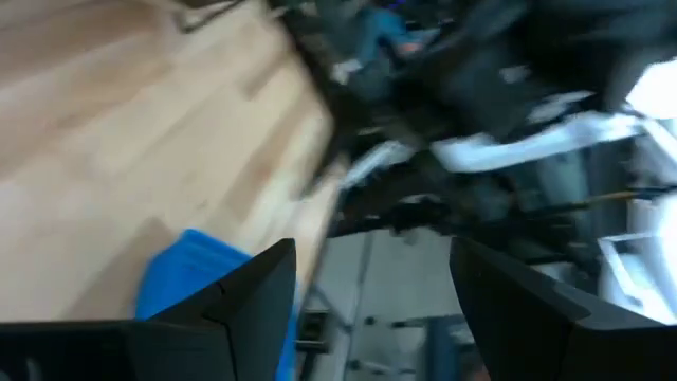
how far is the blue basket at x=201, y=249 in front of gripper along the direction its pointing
0.176 metres

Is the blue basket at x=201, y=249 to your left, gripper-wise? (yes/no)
yes

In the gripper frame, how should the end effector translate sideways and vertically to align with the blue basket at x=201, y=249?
left 0.137 metres and down 0.097 metres

